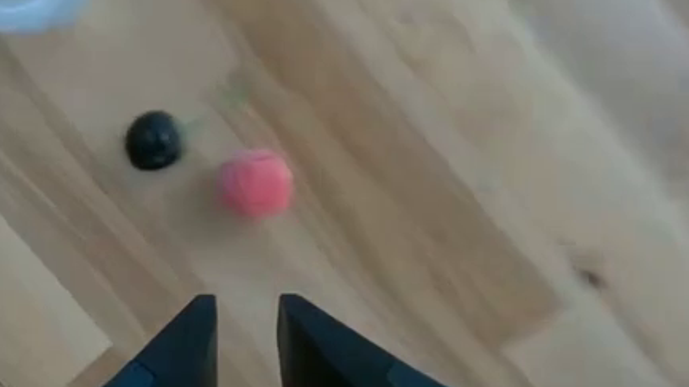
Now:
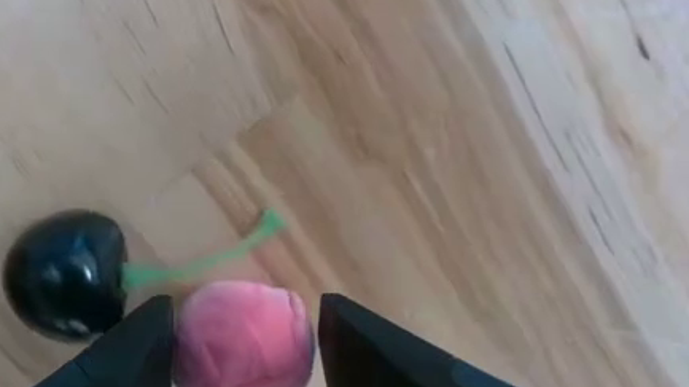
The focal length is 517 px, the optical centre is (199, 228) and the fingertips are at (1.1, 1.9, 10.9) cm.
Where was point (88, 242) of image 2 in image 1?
[162, 124]
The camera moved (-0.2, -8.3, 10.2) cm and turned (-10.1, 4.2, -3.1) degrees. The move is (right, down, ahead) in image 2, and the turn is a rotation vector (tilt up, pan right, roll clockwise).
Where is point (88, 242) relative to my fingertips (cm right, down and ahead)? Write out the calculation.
Match in image 1: (162, 124)
Lens distortion: small
Without the rotation = (162, 124) rotated by (10.1, -4.2, 3.1) degrees = (129, 20)
Shift in y = 20 − 242 = -222 px
Pixels from centre = 20 − 228 = -208 px
Depth = (focal length × move down − pixels from centre × move ahead) ÷ shift = (517 × (-8.3) − (-208) × 10.2) ÷ (-222) = (-4291.1 − (-2121.6)) ÷ (-222) = -2169.5 ÷ (-222) = 9.8 cm
Right of the camera = (x − centre x) × depth ÷ focal length = (88 − 199) × 9.8 ÷ 517 = -2.1 cm
Down from the camera = (y − centre y) × depth ÷ focal length = (242 − 228) × 9.8 ÷ 517 = 0.3 cm
From the fingertips = (right, down, depth) − fingertips = (-2.1, 0.3, 9.8) − (1.1, 1.9, 10.9) = (-3.2, -1.6, -1.1) cm
Between the fingers? no
